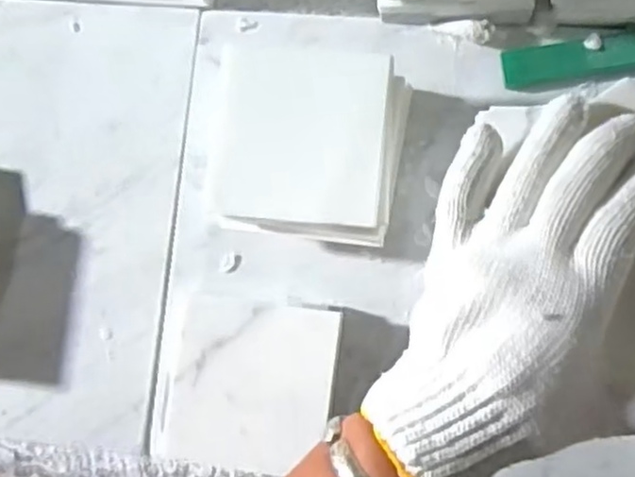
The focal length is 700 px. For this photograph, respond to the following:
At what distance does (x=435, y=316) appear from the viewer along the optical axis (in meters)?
0.30

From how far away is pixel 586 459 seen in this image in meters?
0.42

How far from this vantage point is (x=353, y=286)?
471 millimetres

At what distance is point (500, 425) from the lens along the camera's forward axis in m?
0.28

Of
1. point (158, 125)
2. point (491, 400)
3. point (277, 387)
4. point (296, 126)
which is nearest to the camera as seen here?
point (491, 400)

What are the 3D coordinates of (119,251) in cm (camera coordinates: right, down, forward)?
(-13.4, 0.8, 50.7)

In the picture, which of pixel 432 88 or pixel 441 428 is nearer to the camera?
pixel 441 428

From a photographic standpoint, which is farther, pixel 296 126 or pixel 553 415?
pixel 296 126

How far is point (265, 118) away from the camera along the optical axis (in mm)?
407

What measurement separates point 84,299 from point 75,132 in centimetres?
11.8

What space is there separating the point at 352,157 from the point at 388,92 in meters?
0.04

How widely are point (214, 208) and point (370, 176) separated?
0.306 feet

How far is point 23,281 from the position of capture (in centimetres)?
52.3

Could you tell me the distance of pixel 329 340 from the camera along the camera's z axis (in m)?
0.44

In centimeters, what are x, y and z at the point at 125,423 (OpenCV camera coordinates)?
(-12.5, 12.3, 50.2)

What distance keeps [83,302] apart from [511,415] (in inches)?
13.15

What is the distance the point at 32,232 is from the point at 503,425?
14.73 inches

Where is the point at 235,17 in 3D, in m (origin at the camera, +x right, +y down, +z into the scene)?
(-0.057, -0.157, 0.495)

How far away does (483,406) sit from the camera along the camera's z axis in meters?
0.28

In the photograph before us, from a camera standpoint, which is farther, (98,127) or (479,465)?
(98,127)

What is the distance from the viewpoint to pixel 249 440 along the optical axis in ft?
1.48

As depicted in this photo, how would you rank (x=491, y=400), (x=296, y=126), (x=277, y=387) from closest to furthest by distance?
(x=491, y=400) < (x=296, y=126) < (x=277, y=387)
